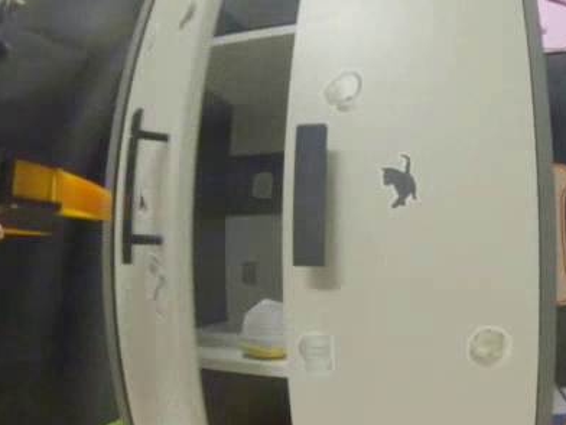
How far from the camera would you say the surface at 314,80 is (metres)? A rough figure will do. I'd estimate 0.49 metres.
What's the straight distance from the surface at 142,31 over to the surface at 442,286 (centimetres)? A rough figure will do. Around 54 centimetres.
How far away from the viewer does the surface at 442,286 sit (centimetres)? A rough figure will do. The depth is 41 centimetres.
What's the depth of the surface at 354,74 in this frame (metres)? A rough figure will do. The depth is 0.48 metres.
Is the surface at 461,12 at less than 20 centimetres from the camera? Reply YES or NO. NO
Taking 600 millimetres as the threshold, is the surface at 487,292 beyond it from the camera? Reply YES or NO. NO
